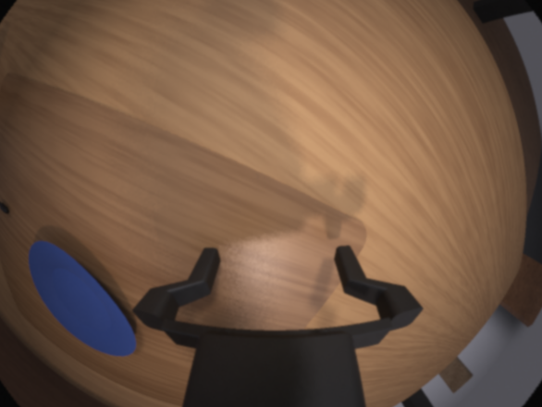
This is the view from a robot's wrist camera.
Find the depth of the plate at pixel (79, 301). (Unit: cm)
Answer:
It's about 11.6 cm away.
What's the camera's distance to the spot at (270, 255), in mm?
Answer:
That's 127 mm.
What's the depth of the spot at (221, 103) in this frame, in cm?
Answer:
Its depth is about 10.0 cm.
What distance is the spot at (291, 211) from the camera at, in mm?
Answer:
Depth: 121 mm.
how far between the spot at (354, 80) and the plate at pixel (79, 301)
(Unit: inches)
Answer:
Estimated: 11.7 in.
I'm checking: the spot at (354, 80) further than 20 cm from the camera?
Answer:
no
